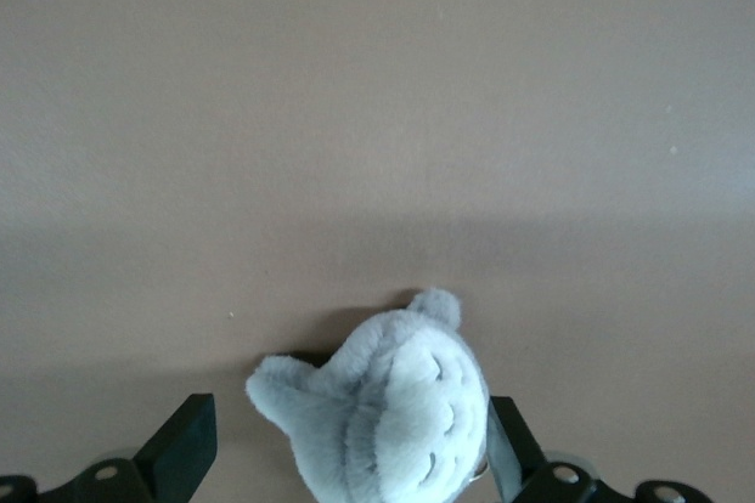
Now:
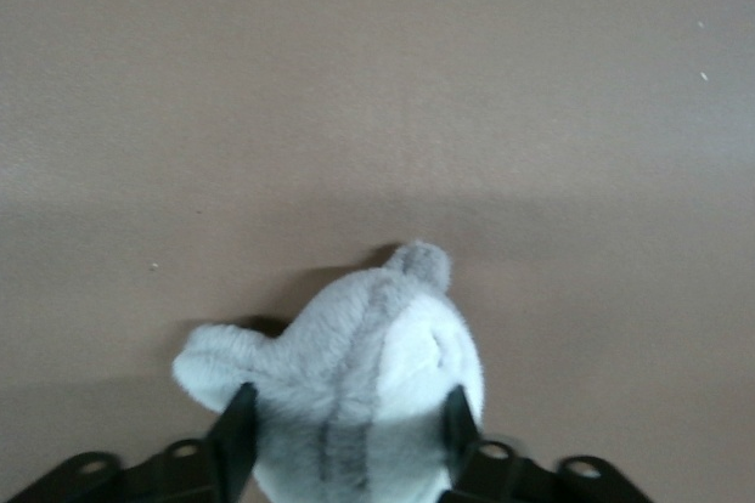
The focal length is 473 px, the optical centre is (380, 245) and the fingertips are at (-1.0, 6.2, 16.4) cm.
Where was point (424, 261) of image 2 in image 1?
[435, 303]
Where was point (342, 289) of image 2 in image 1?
[366, 326]
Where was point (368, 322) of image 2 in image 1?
[382, 348]
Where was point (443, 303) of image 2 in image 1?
[447, 334]
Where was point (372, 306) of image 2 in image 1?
[385, 336]
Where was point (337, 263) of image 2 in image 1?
[367, 303]
